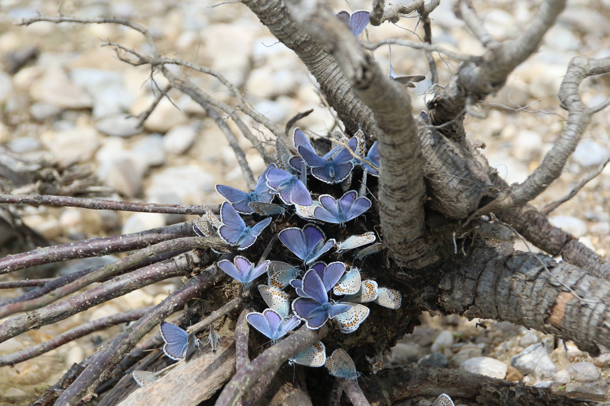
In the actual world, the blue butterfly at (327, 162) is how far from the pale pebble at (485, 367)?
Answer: 147 millimeters
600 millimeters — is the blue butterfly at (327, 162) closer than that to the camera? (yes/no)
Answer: Yes
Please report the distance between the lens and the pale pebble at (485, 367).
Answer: 320 millimeters
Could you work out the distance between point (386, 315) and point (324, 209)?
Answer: 58 millimeters
